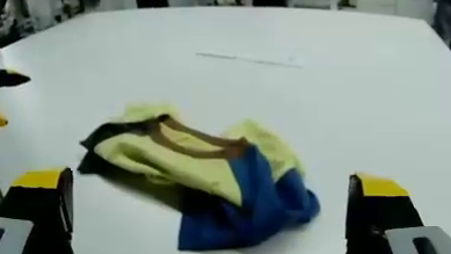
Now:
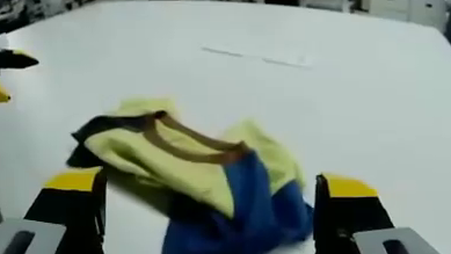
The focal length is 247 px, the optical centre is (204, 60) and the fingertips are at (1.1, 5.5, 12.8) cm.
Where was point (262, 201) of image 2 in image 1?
[266, 189]
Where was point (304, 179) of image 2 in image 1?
[304, 167]
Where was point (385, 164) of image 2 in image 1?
[379, 150]
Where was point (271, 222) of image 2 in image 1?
[276, 207]
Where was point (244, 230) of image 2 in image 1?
[252, 217]
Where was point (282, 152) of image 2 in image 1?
[281, 145]
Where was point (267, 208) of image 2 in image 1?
[271, 195]
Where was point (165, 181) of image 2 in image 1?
[175, 178]
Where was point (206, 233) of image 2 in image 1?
[219, 223]
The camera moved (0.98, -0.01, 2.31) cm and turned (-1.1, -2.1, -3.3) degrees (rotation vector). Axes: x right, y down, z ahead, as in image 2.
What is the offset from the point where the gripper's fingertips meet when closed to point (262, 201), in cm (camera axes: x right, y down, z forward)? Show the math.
Match in image 1: (266, 189)
Lens distortion: too large to triangulate
Depth by eye ≈ 17.8 cm
Right of the camera ≈ 4.9 cm
Down from the camera ≈ 11.7 cm
Offset = (right, down, depth) − fingertips = (4.9, 11.7, 17.8) − (1.1, 5.5, 12.8) = (3.8, 6.2, 5.0) cm
Is that point where the fingertips would close? no
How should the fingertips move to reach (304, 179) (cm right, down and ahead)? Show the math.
Match in image 1: (304, 167)
Lens distortion: too large to triangulate
Depth by eye ≈ 23.1 cm
Right of the camera ≈ 10.9 cm
Down from the camera ≈ 12.9 cm
Offset = (right, down, depth) − fingertips = (10.9, 12.9, 23.1) − (1.1, 5.5, 12.8) = (9.8, 7.4, 10.3) cm
Is that point where the fingertips would close? no
